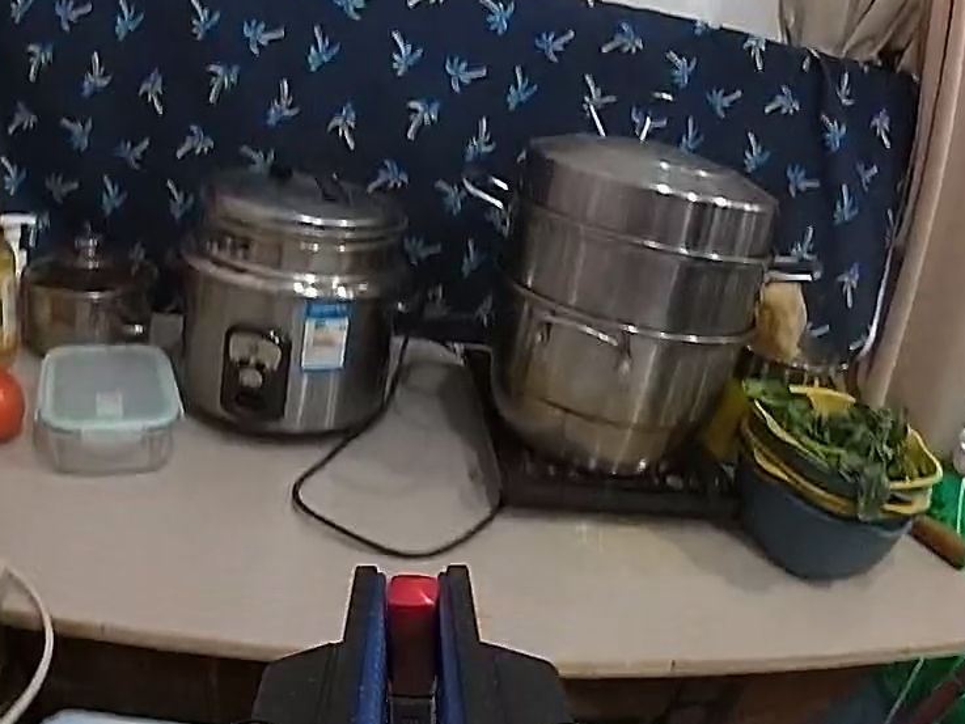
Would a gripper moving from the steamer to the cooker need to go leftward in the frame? yes
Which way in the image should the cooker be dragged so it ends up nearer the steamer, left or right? right
